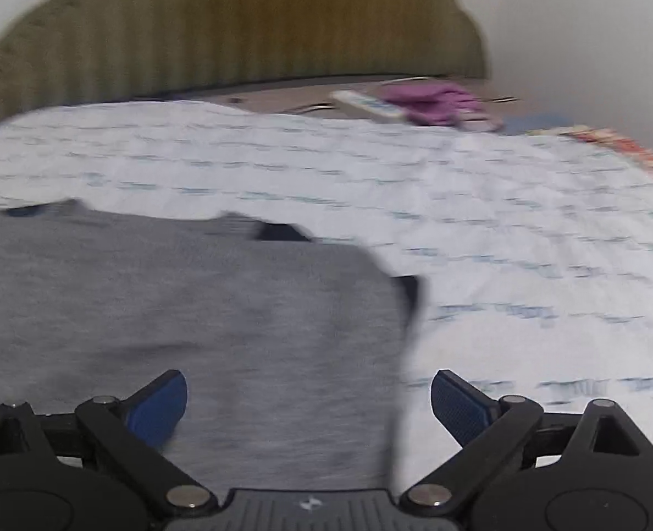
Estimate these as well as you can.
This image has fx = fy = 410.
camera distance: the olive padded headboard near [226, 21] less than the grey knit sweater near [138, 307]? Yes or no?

no

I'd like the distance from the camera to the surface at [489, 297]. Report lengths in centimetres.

27.5 centimeters

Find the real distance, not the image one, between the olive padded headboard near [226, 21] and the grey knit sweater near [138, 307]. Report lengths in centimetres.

101.8 centimeters

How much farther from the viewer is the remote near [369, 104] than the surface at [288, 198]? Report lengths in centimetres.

48.0 centimeters

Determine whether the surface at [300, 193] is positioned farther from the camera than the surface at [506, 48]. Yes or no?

no

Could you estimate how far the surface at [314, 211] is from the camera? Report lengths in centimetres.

36.0 centimeters

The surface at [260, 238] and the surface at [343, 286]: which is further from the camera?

the surface at [260, 238]

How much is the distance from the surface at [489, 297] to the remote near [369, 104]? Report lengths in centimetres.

69.4 centimeters

